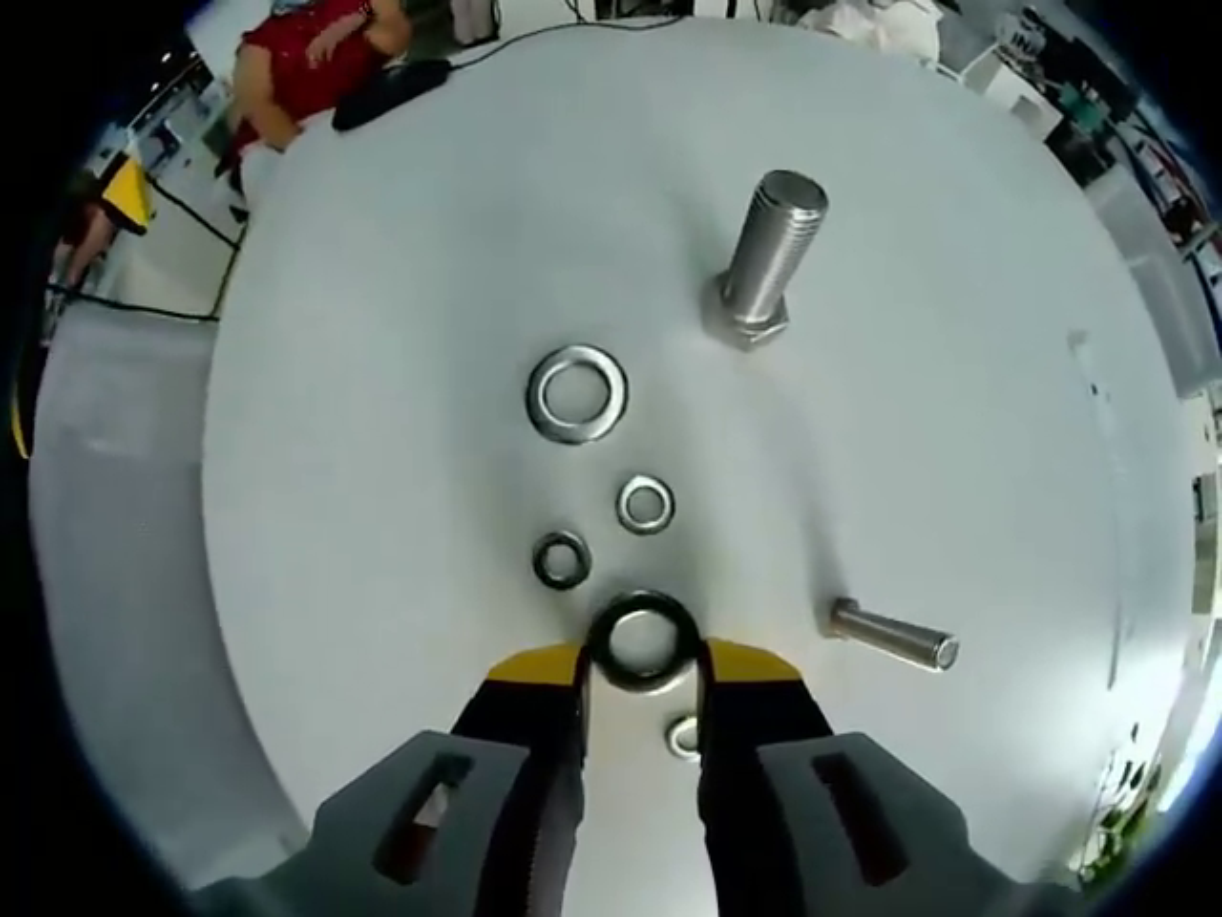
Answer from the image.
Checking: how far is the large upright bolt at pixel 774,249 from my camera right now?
9.5 centimetres.

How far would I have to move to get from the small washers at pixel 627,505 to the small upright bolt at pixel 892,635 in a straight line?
9.3 centimetres.

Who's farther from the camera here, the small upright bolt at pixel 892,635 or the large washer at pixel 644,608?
The large washer.

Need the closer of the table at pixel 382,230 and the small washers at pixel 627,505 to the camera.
The small washers.

